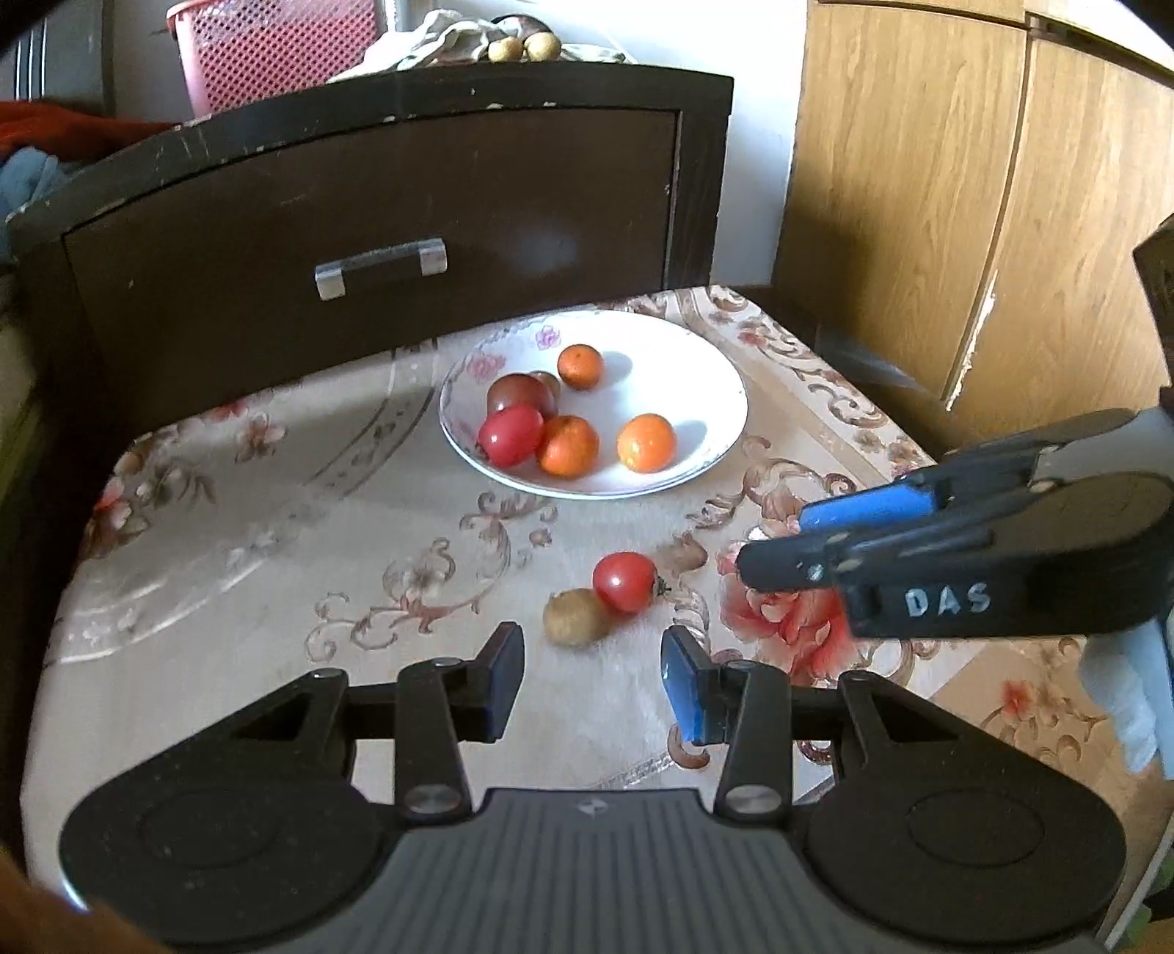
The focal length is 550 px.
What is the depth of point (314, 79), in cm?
33.9
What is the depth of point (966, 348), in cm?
61.6
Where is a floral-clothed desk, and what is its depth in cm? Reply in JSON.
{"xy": [293, 557], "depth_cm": 27.0}
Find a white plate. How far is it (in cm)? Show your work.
Pixel: (704, 382)
Opposite edges: (438, 404), (748, 404)
Apparent size = 748 - 438 = 310 px
Real size ≈ 18.4 cm
Distance = focal length * real size / apparent size = 550 * 18.4 / 310 = 32.6 cm
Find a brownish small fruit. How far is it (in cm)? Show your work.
Pixel: (577, 616)
Opposite edges: (543, 624), (611, 614)
Apparent size = sqrt((611 - 543)^2 + (624 - 614)^2) = 69 px
Real size ≈ 3.0 cm
Distance = focal length * real size / apparent size = 550 * 3.0 / 69 = 23.9 cm
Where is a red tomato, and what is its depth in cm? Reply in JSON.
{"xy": [624, 581], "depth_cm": 24.3}
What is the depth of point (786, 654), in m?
0.239
